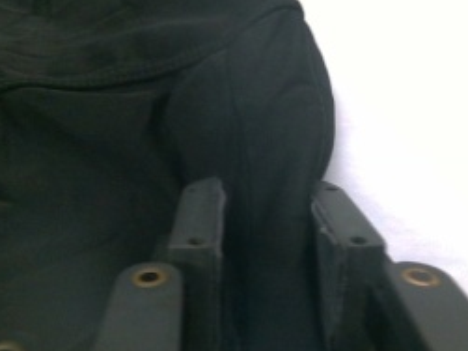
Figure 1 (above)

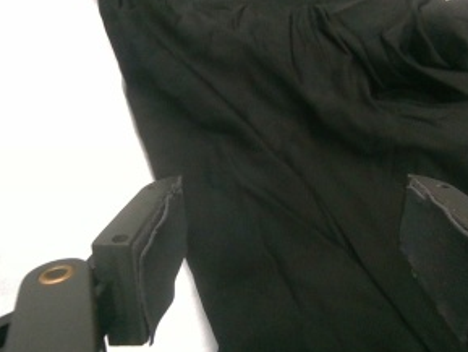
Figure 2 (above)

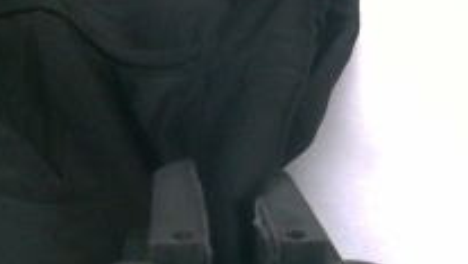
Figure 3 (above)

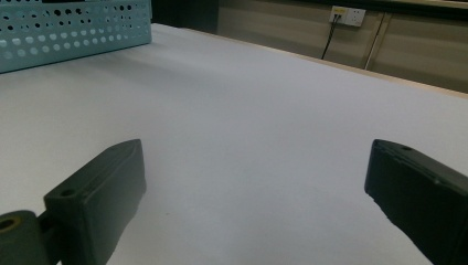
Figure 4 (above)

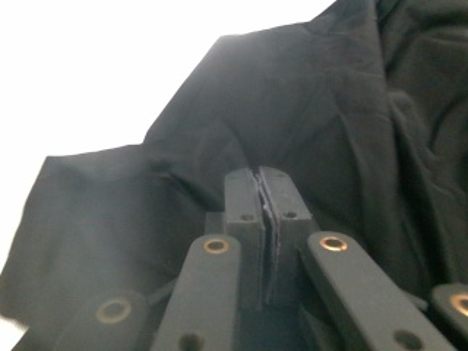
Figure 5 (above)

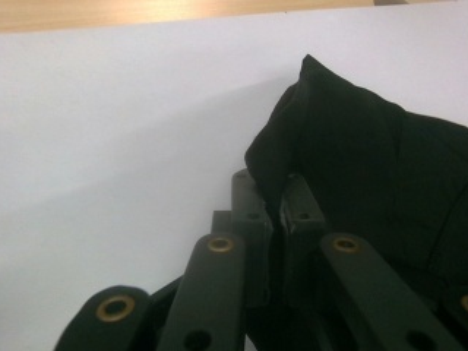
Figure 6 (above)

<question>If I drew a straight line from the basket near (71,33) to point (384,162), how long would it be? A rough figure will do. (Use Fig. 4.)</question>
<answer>Around 457 millimetres.</answer>
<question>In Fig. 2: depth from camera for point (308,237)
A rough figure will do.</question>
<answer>Its depth is about 177 millimetres.</answer>
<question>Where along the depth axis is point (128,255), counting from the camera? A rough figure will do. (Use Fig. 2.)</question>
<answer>65 millimetres, roughly.</answer>
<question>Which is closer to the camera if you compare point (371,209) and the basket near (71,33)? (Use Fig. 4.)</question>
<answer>I'd say point (371,209).</answer>
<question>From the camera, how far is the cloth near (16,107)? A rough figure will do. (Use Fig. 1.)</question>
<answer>I'd say 140 millimetres.</answer>
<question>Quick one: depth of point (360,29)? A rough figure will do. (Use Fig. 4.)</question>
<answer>1274 millimetres or so.</answer>
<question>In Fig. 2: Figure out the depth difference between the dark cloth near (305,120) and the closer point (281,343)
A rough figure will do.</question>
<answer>The gap is 66 millimetres.</answer>
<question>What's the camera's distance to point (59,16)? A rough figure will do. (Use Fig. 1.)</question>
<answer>183 millimetres or so.</answer>
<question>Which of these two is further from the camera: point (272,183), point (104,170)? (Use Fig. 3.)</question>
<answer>I'd go with point (104,170).</answer>
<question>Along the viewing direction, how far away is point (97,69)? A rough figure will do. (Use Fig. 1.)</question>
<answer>Around 145 millimetres.</answer>
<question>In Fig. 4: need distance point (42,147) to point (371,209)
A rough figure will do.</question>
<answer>279 millimetres or so.</answer>
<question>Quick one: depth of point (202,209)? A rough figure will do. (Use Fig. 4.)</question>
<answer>The depth is 169 millimetres.</answer>
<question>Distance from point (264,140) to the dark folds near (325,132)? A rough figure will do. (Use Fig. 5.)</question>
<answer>approx 31 millimetres</answer>
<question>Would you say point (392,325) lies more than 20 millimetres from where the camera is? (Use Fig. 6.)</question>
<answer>Yes.</answer>
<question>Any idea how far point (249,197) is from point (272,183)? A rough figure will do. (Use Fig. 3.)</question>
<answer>About 5 millimetres, straight-line.</answer>
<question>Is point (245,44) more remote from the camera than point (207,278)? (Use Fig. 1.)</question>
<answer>Yes.</answer>
